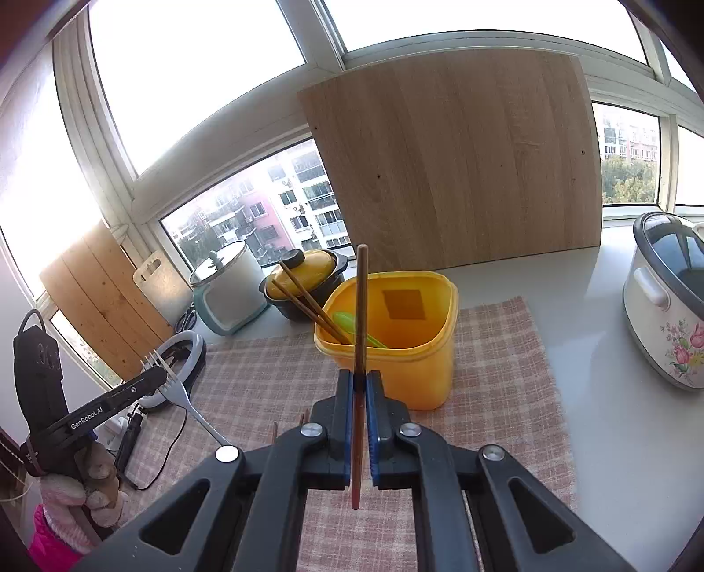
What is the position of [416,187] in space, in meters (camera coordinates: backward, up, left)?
(-0.436, 0.209, -0.110)

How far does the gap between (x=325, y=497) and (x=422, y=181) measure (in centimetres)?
50.1

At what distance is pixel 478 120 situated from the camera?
1.113 feet

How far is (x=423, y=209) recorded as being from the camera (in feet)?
1.501

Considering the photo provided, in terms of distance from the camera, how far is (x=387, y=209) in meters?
0.471

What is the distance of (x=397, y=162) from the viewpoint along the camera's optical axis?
0.416 meters

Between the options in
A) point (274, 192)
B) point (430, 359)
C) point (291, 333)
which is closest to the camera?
point (430, 359)

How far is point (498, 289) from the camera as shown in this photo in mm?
427

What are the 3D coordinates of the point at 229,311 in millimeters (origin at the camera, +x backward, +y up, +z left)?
(-559, -12, 280)

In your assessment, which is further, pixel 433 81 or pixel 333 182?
pixel 333 182

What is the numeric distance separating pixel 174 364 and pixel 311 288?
17.55 inches

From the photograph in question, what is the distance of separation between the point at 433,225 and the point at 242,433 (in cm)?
49.0

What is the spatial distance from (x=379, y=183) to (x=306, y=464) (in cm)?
46.2

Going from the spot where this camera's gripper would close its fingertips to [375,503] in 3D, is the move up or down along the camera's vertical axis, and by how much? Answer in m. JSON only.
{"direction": "down", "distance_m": 0.186}

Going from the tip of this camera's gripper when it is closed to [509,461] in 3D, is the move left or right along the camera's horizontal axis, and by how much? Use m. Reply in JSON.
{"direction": "right", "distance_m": 0.043}

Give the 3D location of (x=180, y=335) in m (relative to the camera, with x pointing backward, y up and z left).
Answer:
(-0.629, -0.081, 0.477)

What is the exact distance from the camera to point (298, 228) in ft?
2.190

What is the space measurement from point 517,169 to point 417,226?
0.731 feet

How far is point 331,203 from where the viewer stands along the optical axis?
2.002 ft

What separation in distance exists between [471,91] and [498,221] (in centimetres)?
24.5

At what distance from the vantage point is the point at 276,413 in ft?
1.269

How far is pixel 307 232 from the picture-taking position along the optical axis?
2.205ft

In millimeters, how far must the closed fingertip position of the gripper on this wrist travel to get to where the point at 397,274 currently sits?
201

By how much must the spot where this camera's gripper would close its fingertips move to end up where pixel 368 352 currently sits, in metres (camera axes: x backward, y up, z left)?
(-0.109, -0.005, -0.012)

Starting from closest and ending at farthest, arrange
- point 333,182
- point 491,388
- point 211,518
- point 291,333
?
1. point 211,518
2. point 491,388
3. point 333,182
4. point 291,333

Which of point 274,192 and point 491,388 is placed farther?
point 274,192

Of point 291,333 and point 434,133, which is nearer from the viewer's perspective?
point 434,133
